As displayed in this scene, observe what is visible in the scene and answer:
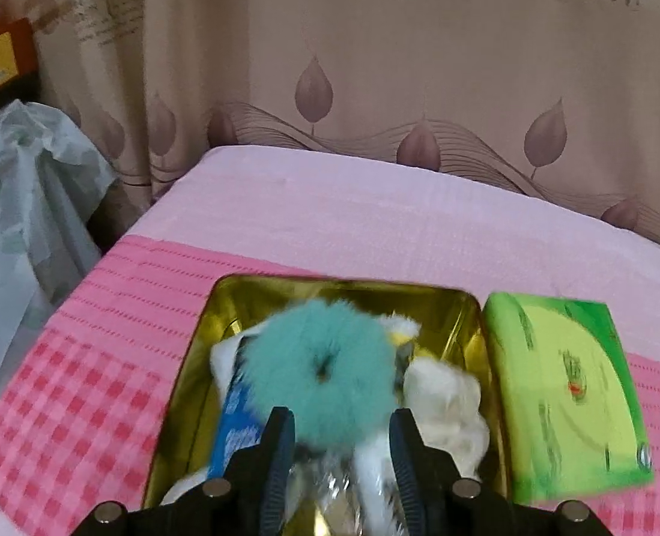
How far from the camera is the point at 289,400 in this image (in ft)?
0.489

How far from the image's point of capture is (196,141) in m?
0.490

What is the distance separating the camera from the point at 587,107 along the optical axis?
1.030 ft

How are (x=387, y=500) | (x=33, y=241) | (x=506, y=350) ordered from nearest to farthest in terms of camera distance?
1. (x=387, y=500)
2. (x=506, y=350)
3. (x=33, y=241)

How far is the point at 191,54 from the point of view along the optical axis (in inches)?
15.65

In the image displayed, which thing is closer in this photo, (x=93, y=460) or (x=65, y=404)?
(x=93, y=460)

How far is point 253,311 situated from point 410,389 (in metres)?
0.132

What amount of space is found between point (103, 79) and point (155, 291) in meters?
0.332

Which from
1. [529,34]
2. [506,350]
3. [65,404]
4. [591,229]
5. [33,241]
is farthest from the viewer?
[33,241]

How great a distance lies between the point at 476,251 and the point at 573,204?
200mm

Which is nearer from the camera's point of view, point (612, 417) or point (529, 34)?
point (612, 417)

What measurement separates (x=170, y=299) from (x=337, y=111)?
0.304 meters

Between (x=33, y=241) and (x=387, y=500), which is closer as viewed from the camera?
(x=387, y=500)

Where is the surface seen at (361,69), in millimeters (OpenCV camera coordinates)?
(34, -236, 391)

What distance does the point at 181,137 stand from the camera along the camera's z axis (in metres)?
0.449

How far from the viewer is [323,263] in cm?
31.8

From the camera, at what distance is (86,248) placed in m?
0.674

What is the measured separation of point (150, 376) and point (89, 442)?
6.8cm

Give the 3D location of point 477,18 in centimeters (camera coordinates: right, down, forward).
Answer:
(14.9, -26.9, 30.1)

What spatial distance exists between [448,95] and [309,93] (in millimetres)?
169

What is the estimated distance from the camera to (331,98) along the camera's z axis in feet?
1.406

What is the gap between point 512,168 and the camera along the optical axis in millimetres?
407

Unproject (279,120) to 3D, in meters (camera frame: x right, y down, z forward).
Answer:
(-0.068, -0.202, 0.471)
